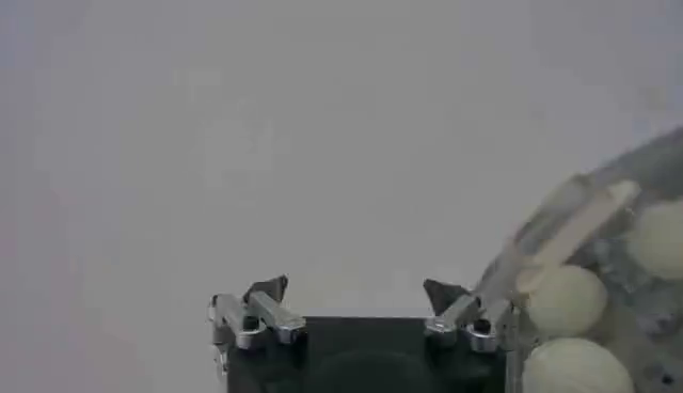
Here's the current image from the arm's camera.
What's the depth to the spot at (301,284)? Round it. 67 cm
Under 140 cm from the camera, the spot at (61,166)? yes
Estimate the distance from the camera to the spot at (407,98). Round it. 62 cm
Of the spot at (62,69) and the spot at (592,311), which sits deeper in the scene? the spot at (62,69)
What is the distance between the camera and the spot at (253,113)? Round it. 66 cm
I want to know how far the spot at (407,98) is from the spot at (253,113). Round it. 28 cm
Quick check: how far is the spot at (61,166) from the spot at (335,174)? Round it. 54 cm
